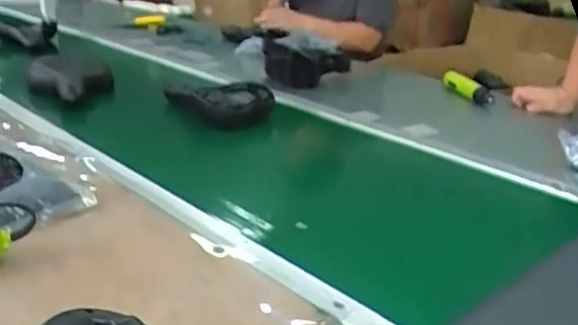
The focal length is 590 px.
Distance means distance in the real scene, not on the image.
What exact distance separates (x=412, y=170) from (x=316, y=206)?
0.30m

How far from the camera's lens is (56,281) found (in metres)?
0.68

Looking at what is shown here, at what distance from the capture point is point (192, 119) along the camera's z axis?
138.9cm

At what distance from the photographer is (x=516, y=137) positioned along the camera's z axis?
1469 millimetres

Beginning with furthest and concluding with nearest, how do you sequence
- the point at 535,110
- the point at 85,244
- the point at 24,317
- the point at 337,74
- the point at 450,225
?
the point at 337,74, the point at 535,110, the point at 450,225, the point at 85,244, the point at 24,317

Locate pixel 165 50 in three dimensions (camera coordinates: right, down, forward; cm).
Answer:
(-38.4, -34.9, 184.9)

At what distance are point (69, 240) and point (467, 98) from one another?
1083 millimetres

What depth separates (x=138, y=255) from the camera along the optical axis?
71.6cm

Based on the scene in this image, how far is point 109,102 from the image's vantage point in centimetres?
154.4

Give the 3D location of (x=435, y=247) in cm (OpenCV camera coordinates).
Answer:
(33.1, 19.1, 133.8)

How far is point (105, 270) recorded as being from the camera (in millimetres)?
702

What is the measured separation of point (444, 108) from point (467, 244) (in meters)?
0.41

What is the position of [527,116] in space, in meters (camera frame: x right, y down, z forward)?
(0.585, -0.113, 1.454)

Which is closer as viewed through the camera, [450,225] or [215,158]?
[450,225]

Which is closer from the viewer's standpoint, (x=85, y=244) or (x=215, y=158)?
(x=85, y=244)

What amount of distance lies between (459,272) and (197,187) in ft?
2.43

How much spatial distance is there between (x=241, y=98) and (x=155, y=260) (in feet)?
1.94

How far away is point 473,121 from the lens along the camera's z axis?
1.51 metres

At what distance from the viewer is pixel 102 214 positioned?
817 mm

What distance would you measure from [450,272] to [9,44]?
51.56 inches

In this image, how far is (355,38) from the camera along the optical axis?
6.149ft

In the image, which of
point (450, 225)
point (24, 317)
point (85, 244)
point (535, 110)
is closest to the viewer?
point (24, 317)

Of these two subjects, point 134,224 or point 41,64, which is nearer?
point 134,224
